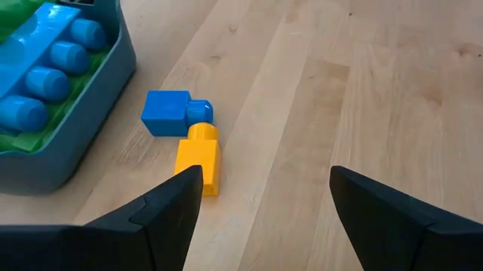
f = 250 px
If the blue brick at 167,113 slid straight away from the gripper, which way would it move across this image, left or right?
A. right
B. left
B
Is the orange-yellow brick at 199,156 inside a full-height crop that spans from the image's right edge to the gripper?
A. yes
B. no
B
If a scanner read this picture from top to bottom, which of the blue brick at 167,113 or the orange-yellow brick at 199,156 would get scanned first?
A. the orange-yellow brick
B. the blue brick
B
